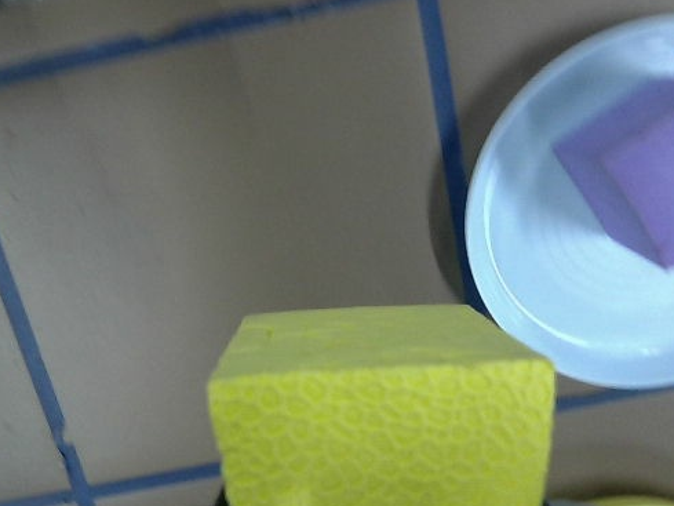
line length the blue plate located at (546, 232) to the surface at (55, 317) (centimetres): 27
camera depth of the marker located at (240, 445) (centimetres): Not visible
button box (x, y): No button box in this image
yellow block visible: 1
